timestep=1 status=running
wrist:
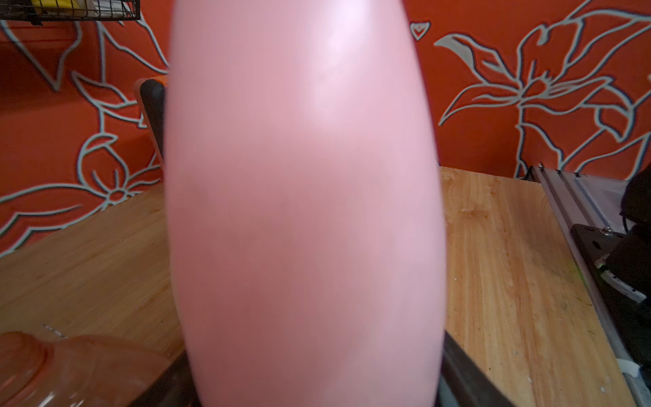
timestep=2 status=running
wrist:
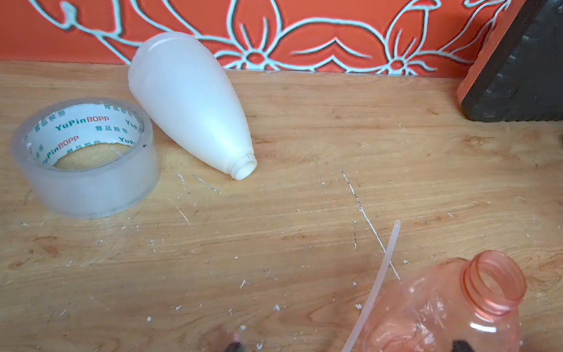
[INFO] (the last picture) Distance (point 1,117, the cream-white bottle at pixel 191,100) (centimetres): 20
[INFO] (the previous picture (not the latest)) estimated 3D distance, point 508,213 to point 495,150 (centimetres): 22
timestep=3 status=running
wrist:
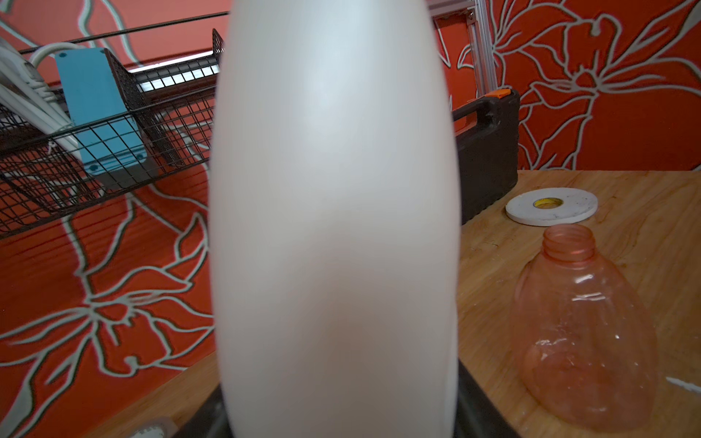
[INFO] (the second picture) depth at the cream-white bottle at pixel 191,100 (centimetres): 30
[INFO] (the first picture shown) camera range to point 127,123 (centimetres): 45
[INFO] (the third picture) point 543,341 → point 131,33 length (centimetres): 57
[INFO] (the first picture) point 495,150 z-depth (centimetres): 53
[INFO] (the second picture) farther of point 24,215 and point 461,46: point 461,46
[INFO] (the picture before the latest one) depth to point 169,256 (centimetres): 29
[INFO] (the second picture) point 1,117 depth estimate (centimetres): 38
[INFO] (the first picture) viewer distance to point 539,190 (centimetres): 42
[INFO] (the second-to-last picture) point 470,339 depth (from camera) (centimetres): 15
